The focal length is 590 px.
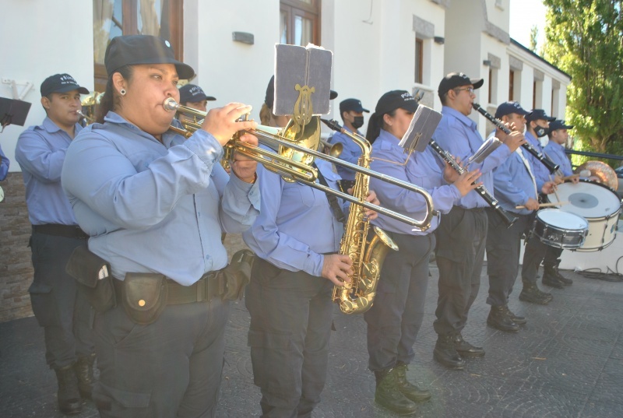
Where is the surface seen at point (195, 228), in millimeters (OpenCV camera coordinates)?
(-454, 76, 2334)

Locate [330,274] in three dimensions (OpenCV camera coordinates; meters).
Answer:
(0.10, 0.33, 3.03)

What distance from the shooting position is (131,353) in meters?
2.21

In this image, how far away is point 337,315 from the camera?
606cm

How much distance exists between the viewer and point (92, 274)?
2203 millimetres

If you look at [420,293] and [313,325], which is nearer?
[313,325]

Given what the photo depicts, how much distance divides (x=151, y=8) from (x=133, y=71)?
4.83m

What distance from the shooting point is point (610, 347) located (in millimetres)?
5336

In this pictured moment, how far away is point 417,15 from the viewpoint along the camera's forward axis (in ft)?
35.8

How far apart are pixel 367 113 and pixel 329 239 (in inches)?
263

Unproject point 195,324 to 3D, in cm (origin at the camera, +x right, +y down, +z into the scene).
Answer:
(-45, 45, 230)

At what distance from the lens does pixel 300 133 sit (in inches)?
97.1

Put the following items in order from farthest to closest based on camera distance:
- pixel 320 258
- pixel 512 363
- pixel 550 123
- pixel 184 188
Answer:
pixel 550 123 → pixel 512 363 → pixel 320 258 → pixel 184 188

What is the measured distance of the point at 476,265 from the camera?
4848mm

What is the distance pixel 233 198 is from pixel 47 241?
6.46ft

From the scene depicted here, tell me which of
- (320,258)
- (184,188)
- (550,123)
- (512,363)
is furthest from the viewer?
(550,123)

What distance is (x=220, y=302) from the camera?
8.01 ft

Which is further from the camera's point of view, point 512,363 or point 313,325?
point 512,363

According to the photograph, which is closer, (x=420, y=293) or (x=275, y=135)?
(x=275, y=135)

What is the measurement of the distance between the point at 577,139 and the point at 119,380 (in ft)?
80.3

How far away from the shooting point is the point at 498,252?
18.9 ft

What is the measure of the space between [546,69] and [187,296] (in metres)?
19.6

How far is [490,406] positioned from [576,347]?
5.83 feet
